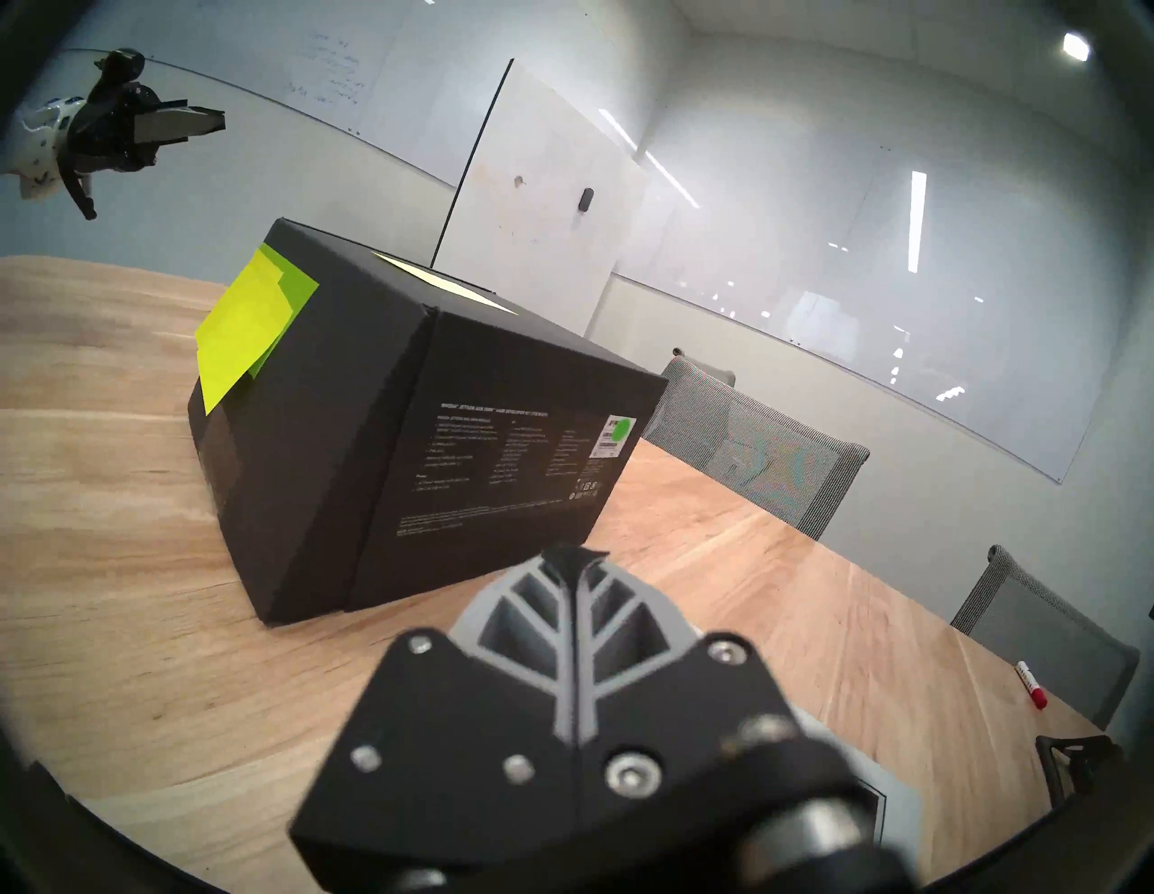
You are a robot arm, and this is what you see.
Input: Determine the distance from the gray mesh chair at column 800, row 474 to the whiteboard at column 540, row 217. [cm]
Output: 194.2
